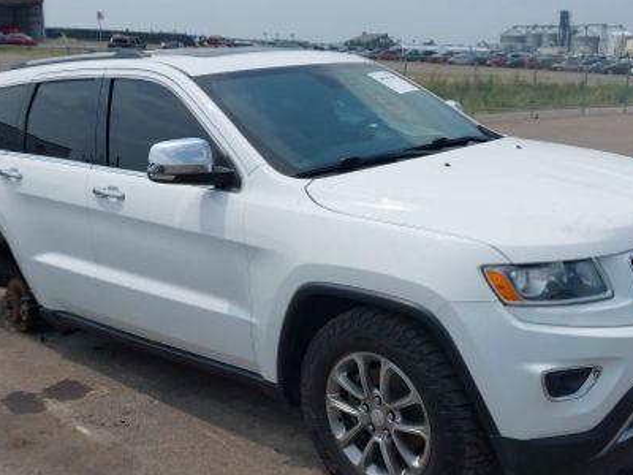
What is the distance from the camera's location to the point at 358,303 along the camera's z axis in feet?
11.4

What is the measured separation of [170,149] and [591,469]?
2.24 metres

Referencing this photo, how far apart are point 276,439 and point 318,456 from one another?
0.34m

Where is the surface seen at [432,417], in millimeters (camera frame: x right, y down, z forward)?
(414, 640, 3225)

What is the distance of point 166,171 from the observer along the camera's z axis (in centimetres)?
383

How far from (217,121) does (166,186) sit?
41 cm

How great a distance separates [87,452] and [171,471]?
473 mm

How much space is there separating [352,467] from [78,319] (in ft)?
6.71

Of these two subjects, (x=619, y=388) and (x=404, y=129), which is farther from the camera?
(x=404, y=129)

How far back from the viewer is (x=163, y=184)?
14.0 ft

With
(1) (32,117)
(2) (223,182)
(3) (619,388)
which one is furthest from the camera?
(1) (32,117)

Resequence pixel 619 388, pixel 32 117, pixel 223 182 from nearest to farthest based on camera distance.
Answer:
pixel 619 388 < pixel 223 182 < pixel 32 117

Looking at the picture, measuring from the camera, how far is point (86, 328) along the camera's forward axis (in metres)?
5.00

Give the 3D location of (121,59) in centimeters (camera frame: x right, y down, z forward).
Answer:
(-100, -91, 478)

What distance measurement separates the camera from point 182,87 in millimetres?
4281

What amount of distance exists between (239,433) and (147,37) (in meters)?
10.0

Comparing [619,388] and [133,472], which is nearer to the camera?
[619,388]

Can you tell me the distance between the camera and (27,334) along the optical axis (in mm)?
5934

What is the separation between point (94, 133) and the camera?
4774mm

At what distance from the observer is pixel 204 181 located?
153 inches

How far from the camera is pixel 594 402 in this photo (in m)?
3.02

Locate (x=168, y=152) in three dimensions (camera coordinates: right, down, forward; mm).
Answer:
(-603, -346, 3790)

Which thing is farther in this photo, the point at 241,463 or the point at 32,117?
the point at 32,117
